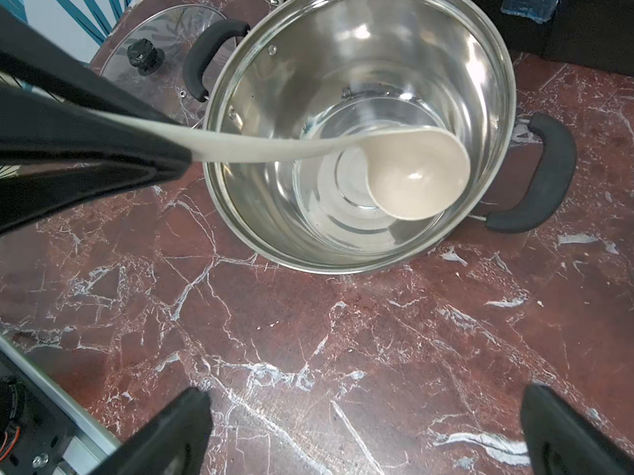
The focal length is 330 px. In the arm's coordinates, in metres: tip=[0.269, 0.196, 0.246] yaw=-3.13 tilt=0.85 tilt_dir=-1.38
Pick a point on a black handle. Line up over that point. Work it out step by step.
Black handle: at (539, 204)
Going straight down, the gripper lands at: (414, 368)
Offset right in the picture ≈ 0.090 m
Offset up in the picture ≈ 0.094 m
Picture right, in the arm's axes = (cos(yaw), sin(yaw)) = (cos(-3.13), sin(-3.13)) = (-1.000, -0.012)
Picture up, in the arm's axes = (-sin(yaw), cos(yaw)) = (0.012, -1.000)
Move = offset right · picture right + offset up · picture up = 0.090 · (-1.000, -0.012) + 0.094 · (0.012, -1.000) = (-0.089, -0.095) m
Target = tip + move = (0.269, 0.196) + (-0.089, -0.095) = (0.180, 0.101) m
Length of the move = √((-0.089)² + (-0.095)²) = 0.130 m
Lined up already (within 0.02 m)? 0.130 ≥ 0.02, so no
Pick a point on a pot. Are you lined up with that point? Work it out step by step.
Pot: at (377, 52)
Going straight down, the gripper lands at: (414, 368)
Offset right in the picture ≈ -0.019 m
Offset up in the picture ≈ 0.283 m
Picture right, in the arm's axes = (cos(yaw), sin(yaw)) = (cos(-3.13), sin(-3.13)) = (-1.000, -0.012)
Picture up, in the arm's axes = (-sin(yaw), cos(yaw)) = (0.012, -1.000)
Move = offset right · picture right + offset up · picture up = -0.019 · (-1.000, -0.012) + 0.283 · (0.012, -1.000) = (0.022, -0.283) m
Target = tip + move = (0.269, 0.196) + (0.022, -0.283) = (0.291, -0.087) m
Length of the move = √(0.022² + (-0.283)²) = 0.284 m
Lined up (within 0.02 m)? 0.284 ≥ 0.02, so no
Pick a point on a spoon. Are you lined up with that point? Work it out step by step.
Spoon: at (417, 159)
Going straight down, the gripper lands at: (414, 368)
Offset right in the picture ≈ 0.016 m
Offset up in the picture ≈ 0.150 m
Picture right, in the arm's axes = (cos(yaw), sin(yaw)) = (cos(-3.13), sin(-3.13)) = (-1.000, -0.012)
Picture up, in the arm's axes = (-sin(yaw), cos(yaw)) = (0.012, -1.000)
Move = offset right · picture right + offset up · picture up = 0.016 · (-1.000, -0.012) + 0.150 · (0.012, -1.000) = (-0.014, -0.150) m
Target = tip + move = (0.269, 0.196) + (-0.014, -0.150) = (0.255, 0.046) m
Length of the move = √((-0.014)² + (-0.150)²) = 0.151 m
Lined up (within 0.02 m)? 0.151 ≥ 0.02, so no
